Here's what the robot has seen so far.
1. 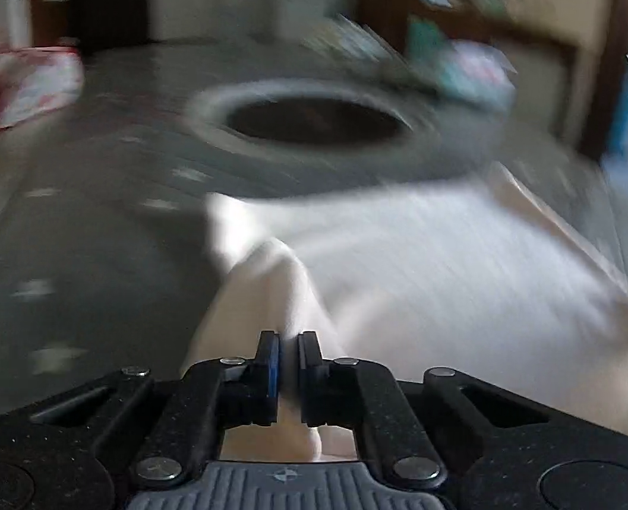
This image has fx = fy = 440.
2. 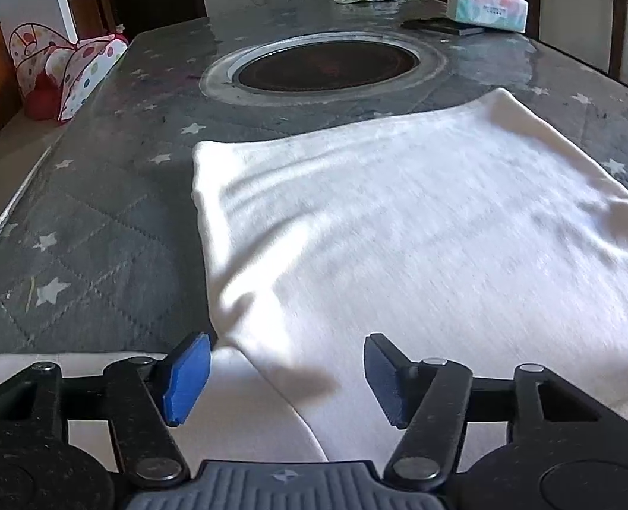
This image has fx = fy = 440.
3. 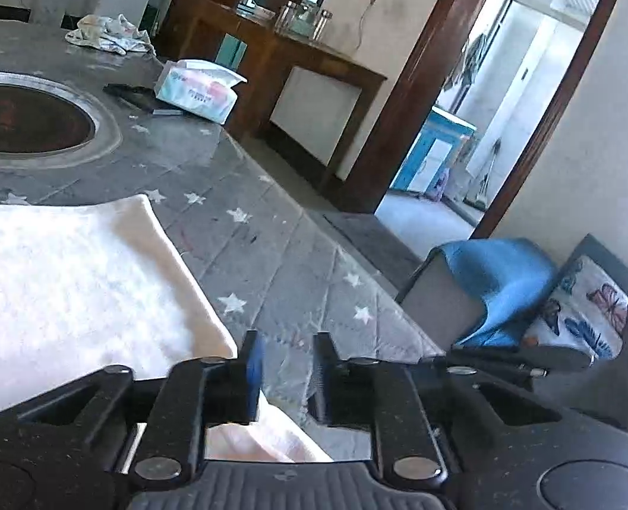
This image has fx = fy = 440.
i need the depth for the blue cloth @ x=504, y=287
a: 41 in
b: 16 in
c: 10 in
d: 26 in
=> a
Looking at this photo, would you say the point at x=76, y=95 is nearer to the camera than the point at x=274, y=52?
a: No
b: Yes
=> b
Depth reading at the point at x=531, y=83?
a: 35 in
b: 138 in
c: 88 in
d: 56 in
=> b
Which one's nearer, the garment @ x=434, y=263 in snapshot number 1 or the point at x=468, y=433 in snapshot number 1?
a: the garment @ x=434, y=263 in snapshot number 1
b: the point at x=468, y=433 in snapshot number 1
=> b
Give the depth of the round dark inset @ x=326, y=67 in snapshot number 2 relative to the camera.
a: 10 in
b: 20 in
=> b
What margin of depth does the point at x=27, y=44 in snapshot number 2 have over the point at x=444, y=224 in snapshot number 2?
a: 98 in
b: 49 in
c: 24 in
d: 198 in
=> a
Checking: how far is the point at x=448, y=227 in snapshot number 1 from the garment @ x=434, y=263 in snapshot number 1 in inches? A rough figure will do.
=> 2 in
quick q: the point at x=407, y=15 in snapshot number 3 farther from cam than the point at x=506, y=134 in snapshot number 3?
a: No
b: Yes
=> a
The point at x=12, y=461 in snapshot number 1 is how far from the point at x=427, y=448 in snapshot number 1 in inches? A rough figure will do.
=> 3 in
